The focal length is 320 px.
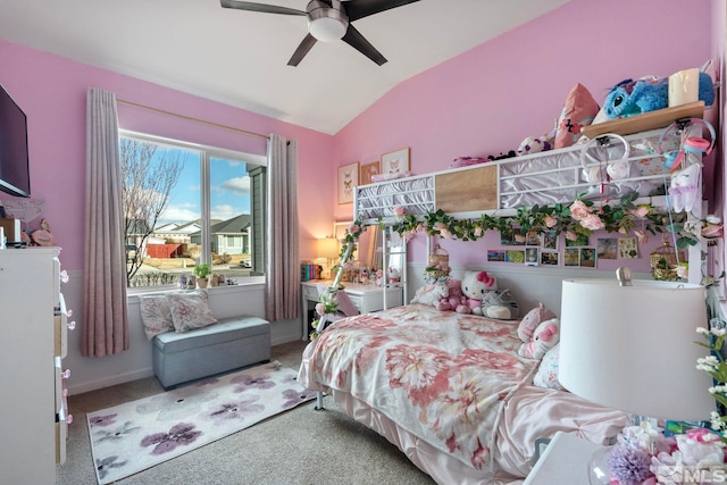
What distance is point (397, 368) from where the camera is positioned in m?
1.82

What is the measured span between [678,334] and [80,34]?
3.94 metres

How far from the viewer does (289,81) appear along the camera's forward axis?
11.4 ft

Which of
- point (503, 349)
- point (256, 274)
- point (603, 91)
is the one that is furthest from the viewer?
point (256, 274)

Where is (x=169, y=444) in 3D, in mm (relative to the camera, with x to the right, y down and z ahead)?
(-1258, 1313, 2049)

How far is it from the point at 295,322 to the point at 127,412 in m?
2.03

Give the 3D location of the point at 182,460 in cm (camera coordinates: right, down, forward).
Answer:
(-109, 132, 190)

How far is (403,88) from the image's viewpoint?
149 inches

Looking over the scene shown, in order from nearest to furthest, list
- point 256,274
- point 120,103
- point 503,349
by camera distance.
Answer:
point 503,349, point 120,103, point 256,274

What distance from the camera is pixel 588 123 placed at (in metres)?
1.84

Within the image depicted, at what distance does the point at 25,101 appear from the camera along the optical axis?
2559 millimetres

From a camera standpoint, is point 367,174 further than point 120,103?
Yes

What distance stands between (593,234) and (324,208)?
319cm

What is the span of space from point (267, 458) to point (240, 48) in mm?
3340

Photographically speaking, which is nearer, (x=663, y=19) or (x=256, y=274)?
(x=663, y=19)

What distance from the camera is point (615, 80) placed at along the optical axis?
7.85ft

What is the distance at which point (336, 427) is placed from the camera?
223 cm

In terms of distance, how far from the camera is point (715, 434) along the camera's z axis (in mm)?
590

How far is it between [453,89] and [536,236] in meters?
1.75

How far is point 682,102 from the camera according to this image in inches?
50.1

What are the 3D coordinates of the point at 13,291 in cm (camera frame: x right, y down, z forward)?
(-153, 21, 138)

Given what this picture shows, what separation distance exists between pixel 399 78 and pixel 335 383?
3.37m

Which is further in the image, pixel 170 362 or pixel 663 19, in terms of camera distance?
pixel 170 362
